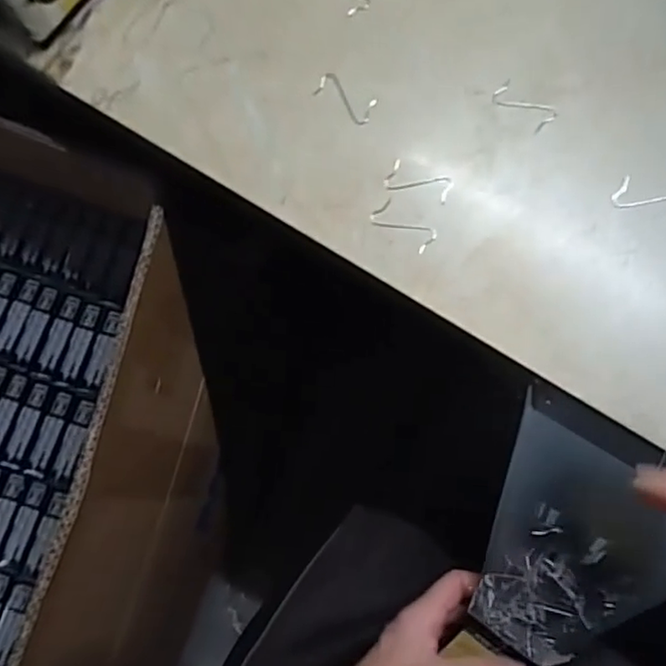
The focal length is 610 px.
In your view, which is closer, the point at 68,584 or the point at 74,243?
the point at 68,584

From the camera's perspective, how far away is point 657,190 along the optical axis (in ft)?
1.034

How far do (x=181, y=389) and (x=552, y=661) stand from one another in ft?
1.074

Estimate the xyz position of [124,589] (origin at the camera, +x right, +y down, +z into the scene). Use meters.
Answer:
(-0.154, 0.195, 0.470)

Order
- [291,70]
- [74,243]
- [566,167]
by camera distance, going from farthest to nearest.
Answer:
[74,243], [291,70], [566,167]

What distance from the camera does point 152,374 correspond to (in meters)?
0.433

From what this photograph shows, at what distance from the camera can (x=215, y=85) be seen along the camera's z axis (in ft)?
1.198

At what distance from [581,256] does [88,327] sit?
38.9 centimetres

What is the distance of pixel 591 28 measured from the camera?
34.3 cm

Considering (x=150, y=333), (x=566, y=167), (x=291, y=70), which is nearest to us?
(x=566, y=167)

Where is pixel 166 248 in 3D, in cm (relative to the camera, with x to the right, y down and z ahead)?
(-10.2, -5.1, 41.4)

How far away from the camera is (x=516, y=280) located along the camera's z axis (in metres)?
0.315

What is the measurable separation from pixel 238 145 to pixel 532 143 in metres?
0.160

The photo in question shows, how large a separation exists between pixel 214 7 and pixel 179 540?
1.392 feet

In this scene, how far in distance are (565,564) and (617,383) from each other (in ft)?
0.396

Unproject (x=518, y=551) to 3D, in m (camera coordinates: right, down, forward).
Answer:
(0.113, 0.133, 0.348)

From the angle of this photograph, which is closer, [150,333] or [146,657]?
[150,333]

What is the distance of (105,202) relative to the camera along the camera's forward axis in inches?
20.92

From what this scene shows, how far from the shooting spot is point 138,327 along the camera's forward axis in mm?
397

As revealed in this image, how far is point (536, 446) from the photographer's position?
327 millimetres

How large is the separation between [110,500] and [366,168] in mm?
262

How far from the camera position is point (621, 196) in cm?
31.7

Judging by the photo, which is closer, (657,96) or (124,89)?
(657,96)
